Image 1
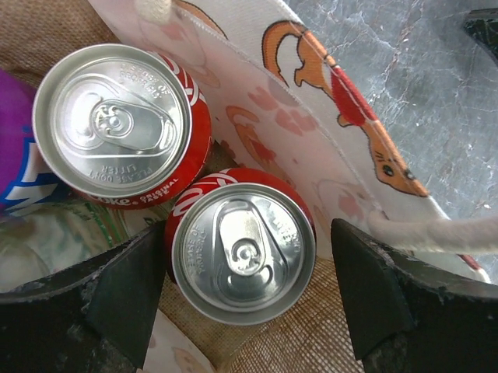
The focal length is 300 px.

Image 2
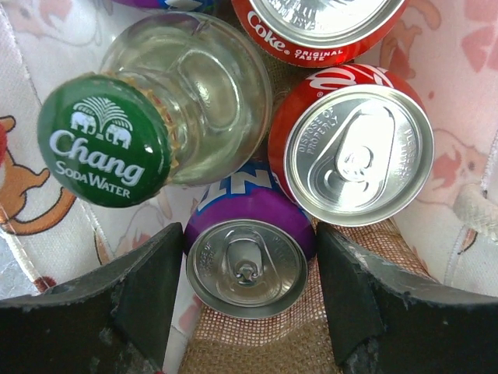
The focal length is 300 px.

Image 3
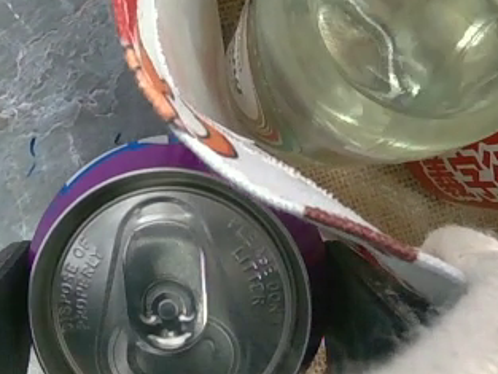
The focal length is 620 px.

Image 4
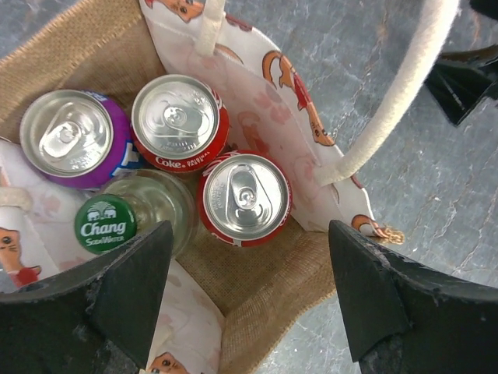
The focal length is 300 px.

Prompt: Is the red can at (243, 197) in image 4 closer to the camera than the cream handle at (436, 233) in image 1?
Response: no

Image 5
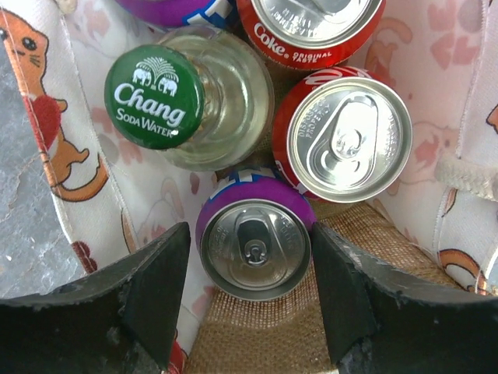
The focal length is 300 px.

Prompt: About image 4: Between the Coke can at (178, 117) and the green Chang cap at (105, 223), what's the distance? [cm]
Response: about 8 cm

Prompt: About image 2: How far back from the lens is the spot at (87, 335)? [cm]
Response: about 6 cm

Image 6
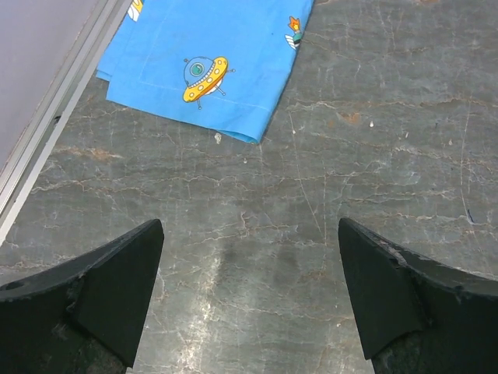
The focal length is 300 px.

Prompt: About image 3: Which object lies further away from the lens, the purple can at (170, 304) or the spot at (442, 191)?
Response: the spot at (442, 191)

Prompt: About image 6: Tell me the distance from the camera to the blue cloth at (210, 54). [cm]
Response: about 29 cm

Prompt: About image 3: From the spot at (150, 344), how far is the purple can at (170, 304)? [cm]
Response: about 1 cm

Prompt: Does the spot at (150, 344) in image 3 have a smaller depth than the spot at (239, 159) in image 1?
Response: yes

